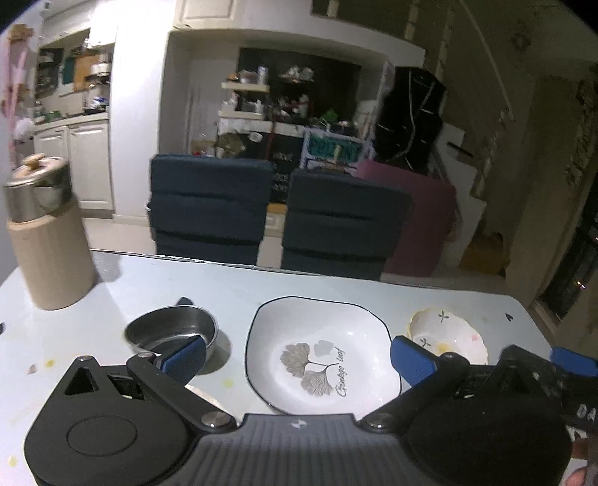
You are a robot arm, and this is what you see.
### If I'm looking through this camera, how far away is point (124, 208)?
I'd estimate 193.7cm.

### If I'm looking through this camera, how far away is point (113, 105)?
I'd estimate 143.6cm.

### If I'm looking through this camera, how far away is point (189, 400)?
I'd estimate 6.7cm.

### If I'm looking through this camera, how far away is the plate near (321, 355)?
I'd estimate 38.7cm.

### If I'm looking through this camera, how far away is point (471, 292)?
I'd estimate 59.3cm.

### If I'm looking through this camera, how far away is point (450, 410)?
I'd estimate 5.7cm.

